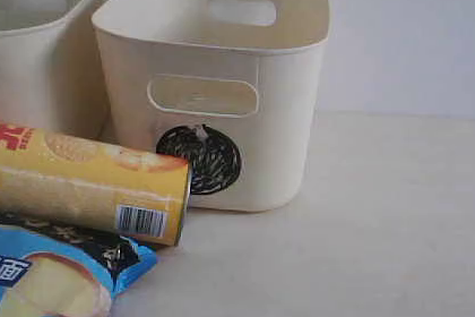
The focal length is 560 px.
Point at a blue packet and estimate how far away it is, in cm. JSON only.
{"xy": [26, 286], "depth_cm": 32.5}
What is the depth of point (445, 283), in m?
0.42
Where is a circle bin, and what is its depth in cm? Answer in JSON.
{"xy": [213, 71], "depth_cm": 39.5}
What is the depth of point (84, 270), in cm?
34.9
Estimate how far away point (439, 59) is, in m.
0.63
